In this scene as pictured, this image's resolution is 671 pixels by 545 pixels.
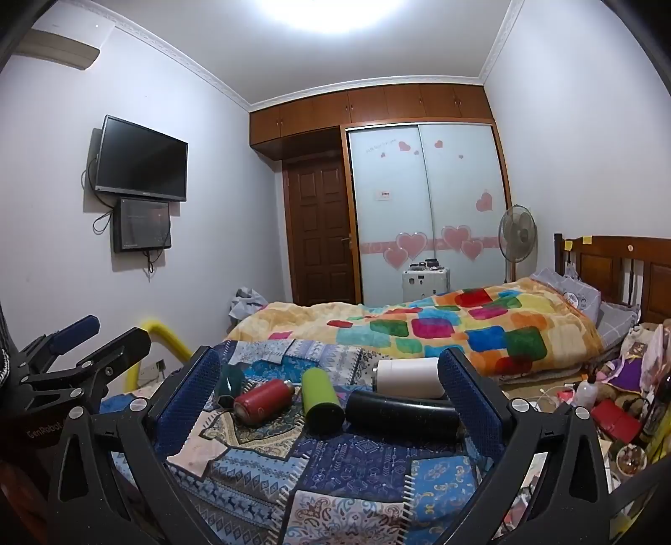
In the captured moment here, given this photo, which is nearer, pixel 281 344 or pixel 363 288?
pixel 281 344

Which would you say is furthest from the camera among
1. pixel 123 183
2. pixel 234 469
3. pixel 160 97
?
pixel 160 97

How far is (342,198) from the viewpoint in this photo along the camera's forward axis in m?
2.962

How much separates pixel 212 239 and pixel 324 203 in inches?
60.50

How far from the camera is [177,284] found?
5.018ft

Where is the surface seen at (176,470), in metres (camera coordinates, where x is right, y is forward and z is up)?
(-0.227, 0.257, -0.288)

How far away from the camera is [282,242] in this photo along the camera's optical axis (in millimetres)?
3227

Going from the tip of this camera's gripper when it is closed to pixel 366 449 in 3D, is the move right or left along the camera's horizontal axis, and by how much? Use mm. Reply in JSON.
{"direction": "right", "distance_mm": 57}

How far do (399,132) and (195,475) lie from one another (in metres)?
2.676

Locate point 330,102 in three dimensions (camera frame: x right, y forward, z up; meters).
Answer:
(0.027, 2.218, 1.800)

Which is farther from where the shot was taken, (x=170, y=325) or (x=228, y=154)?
(x=228, y=154)

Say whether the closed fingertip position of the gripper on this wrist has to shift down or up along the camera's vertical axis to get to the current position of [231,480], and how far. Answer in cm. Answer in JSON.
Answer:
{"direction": "down", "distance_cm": 24.8}

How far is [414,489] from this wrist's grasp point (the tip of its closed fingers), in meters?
0.274

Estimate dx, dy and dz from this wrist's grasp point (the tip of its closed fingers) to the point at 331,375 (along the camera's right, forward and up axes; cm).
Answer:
(0.8, 60.0, -24.9)

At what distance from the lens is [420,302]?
1.289 metres

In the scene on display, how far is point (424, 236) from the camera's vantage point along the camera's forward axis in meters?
2.219

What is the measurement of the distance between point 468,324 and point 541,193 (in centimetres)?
138.5

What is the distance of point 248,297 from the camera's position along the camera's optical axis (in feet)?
6.897

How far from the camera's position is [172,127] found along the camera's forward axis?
54.68 inches

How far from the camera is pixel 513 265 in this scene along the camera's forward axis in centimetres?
184.1

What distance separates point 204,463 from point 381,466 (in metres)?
0.263

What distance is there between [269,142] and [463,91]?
84.64 inches

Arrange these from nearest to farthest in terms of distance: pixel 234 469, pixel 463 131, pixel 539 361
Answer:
1. pixel 234 469
2. pixel 539 361
3. pixel 463 131

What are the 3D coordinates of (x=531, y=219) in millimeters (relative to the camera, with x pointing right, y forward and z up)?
(1530, 1475, 447)

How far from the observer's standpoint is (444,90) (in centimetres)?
191.1

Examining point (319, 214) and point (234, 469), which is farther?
point (319, 214)

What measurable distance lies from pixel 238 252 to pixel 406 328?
1.822 metres
